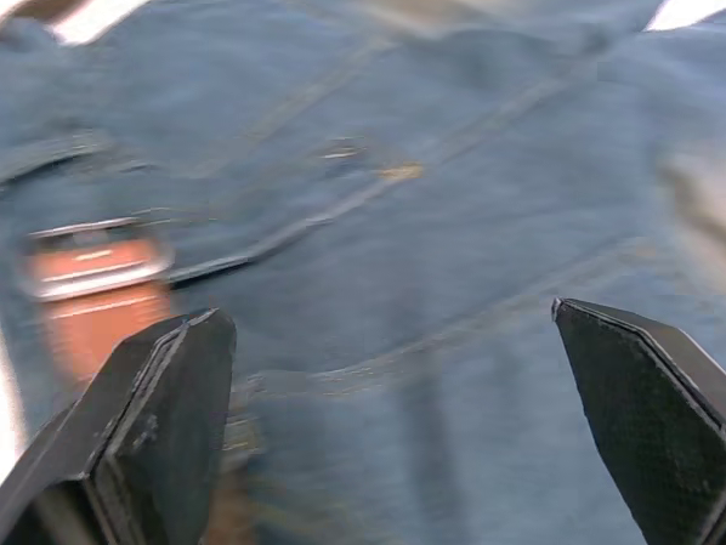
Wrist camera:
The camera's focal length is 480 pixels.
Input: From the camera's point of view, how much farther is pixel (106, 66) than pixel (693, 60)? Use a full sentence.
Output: Pixel (106, 66) is more remote from the camera than pixel (693, 60) by 3.7 centimetres.
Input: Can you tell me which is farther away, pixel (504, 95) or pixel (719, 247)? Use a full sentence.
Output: Of the pair pixel (504, 95) and pixel (719, 247), the one farther out is pixel (504, 95).
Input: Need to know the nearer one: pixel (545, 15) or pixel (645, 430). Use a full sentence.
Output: Out of pixel (545, 15) and pixel (645, 430), closest to the camera is pixel (645, 430).
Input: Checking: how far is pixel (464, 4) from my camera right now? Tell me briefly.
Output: The depth at pixel (464, 4) is 28.7 centimetres.
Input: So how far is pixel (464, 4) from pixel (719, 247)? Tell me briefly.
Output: Pixel (464, 4) and pixel (719, 247) sit about 20.1 centimetres from each other.
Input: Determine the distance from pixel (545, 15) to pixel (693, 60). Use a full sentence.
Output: A string stretched from pixel (545, 15) to pixel (693, 60) would measure 8.4 centimetres.
